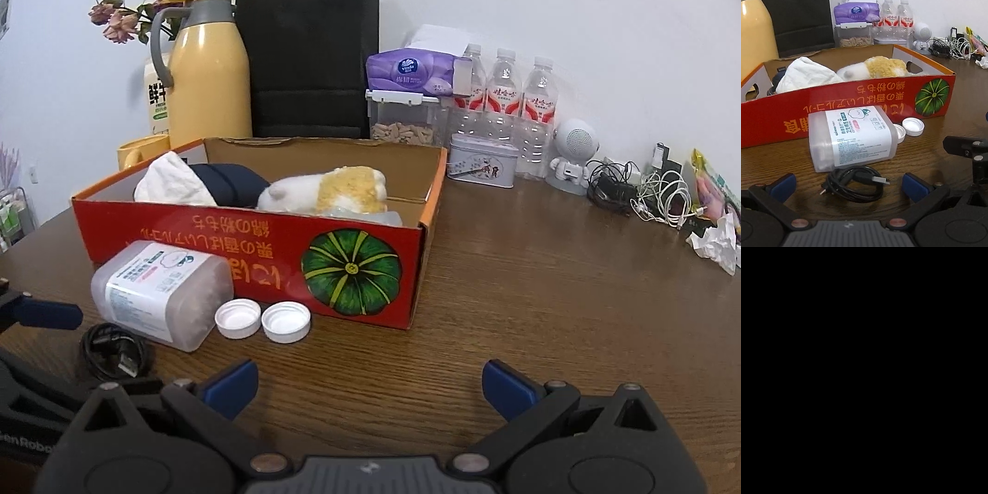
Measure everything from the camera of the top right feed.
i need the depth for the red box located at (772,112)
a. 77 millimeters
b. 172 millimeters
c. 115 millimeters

b

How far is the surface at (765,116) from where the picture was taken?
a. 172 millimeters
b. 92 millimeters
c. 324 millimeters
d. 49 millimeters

a

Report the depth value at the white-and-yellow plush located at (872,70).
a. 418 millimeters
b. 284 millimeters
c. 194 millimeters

b

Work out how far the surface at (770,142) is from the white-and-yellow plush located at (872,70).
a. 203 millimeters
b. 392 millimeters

a

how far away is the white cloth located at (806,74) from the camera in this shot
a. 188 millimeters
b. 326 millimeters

a

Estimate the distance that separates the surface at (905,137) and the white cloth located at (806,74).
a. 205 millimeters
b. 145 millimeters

b

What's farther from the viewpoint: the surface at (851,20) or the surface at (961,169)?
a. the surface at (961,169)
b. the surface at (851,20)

b

